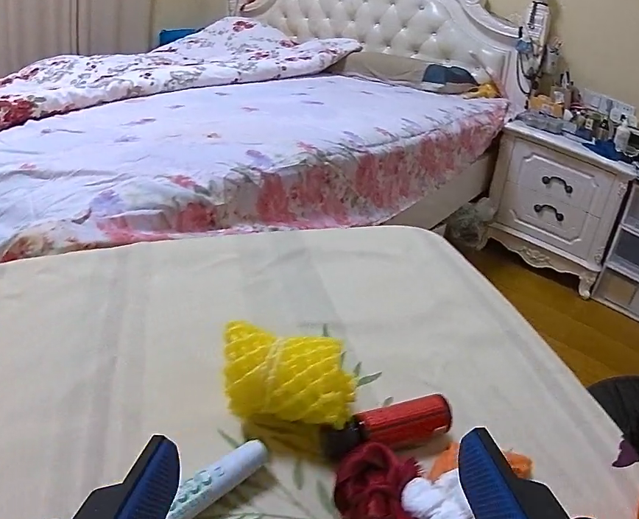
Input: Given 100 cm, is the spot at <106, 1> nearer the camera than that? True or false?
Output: False.
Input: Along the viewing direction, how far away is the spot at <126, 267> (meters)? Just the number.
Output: 0.366
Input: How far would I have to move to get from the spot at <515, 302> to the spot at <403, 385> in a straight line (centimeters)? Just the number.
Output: 138.9
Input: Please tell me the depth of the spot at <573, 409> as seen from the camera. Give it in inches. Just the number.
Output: 10.1
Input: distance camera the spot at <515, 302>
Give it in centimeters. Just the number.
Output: 150.0
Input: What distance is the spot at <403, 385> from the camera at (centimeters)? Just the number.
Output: 27.1
